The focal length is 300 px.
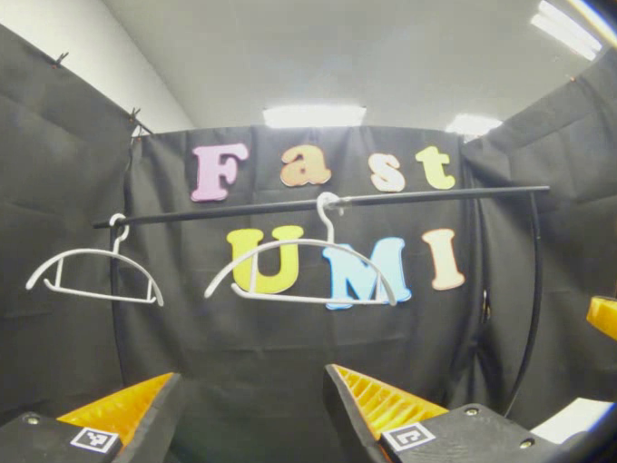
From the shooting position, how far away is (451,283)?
104.1 cm

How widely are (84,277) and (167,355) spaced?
19.69 inches

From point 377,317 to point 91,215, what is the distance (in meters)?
1.25

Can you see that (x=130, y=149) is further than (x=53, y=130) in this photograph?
Yes

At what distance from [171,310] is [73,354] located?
0.48m

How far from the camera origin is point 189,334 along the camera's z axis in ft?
3.15

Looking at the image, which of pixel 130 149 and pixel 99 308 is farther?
pixel 130 149

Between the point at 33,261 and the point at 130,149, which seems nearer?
the point at 33,261

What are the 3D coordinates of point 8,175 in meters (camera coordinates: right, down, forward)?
(-0.963, -0.212, 0.548)

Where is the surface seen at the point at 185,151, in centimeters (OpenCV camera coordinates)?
(-53.7, -41.3, 116.7)

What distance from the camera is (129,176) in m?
1.14

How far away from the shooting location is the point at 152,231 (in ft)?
3.46

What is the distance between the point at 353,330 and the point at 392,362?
0.22m

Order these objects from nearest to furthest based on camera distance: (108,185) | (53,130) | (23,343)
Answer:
1. (23,343)
2. (53,130)
3. (108,185)

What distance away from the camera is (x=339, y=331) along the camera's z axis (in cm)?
98.4

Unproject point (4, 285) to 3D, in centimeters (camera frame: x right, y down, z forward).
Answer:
(-90.8, 20.4, 49.9)

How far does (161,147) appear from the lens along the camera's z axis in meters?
1.19

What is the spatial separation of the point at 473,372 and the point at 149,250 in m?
1.46

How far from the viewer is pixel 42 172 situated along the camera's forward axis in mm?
711

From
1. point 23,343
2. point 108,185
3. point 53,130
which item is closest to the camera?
point 23,343

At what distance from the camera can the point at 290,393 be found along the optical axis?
2.973 ft

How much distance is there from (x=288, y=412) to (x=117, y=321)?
81.1cm

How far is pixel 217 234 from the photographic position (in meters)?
1.06
